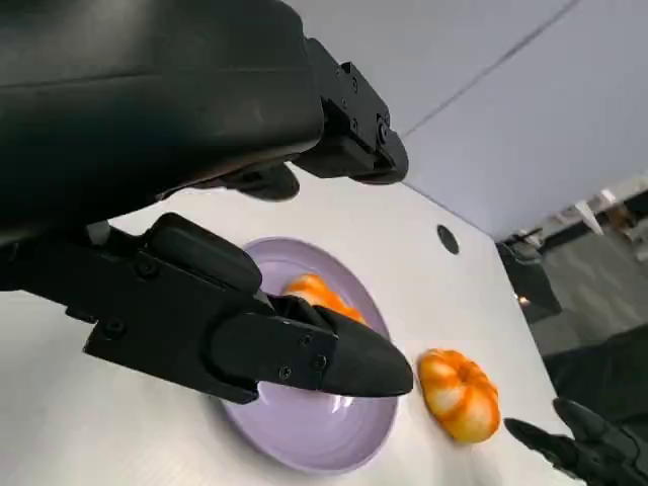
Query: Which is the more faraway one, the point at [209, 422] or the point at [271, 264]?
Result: point at [271, 264]
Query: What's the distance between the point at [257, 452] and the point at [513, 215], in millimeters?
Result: 633
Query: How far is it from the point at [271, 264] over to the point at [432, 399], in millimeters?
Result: 221
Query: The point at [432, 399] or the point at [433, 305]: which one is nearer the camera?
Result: point at [432, 399]
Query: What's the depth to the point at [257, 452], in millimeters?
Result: 285
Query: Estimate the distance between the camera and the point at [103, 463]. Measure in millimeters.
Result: 224
